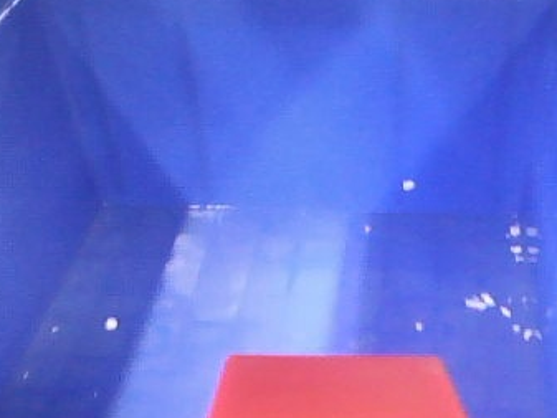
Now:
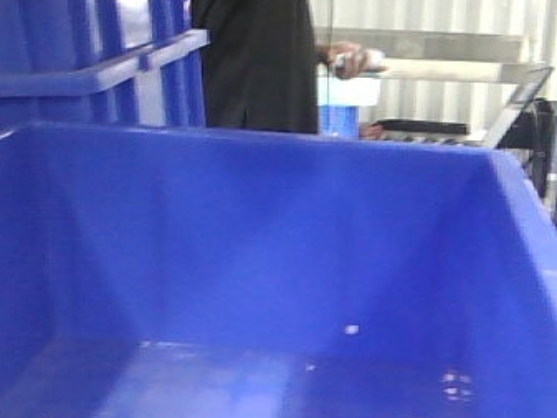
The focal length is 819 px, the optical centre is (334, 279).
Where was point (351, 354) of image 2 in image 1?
[409, 209]
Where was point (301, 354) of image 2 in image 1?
[356, 213]
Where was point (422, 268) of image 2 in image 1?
[484, 118]
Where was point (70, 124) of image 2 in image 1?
out of view
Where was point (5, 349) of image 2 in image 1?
[55, 242]
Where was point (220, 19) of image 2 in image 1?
out of view
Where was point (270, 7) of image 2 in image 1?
out of view
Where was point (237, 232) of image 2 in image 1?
[277, 91]
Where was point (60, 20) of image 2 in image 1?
out of view
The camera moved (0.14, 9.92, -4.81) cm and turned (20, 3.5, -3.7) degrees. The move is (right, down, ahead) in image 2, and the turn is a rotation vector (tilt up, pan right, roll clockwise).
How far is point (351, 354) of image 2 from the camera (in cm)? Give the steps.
In image 1: (409, 209)
Lens distortion: small
Corrected for the turn = (409, 209) rotated by (-20, -3.5, 3.7) degrees = (355, 503)
Shift in y = 503 - 354 = 149 px
Pixels from centre = 503 - 279 = 224 px
Depth = (focal length * move down - pixels from centre * move ahead) / shift = (819 * 9.92 - 224 * (-4.81)) / 149 = (8124.48 - (-1077.44)) / 149 = 9201.92 / 149 = 61.8 cm
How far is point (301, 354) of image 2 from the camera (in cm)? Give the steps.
In image 1: (356, 213)
Lens distortion: small
Corrected for the turn = (356, 213) rotated by (-20, -3.5, 3.7) degrees = (300, 504)
Shift in y = 504 - 354 = 150 px
Pixels from centre = 504 - 279 = 225 px
Depth = (focal length * move down - pixels from centre * move ahead) / shift = (819 * 9.92 - 225 * (-4.81)) / 150 = (8124.48 - (-1082.25)) / 150 = 9206.73 / 150 = 61.4 cm
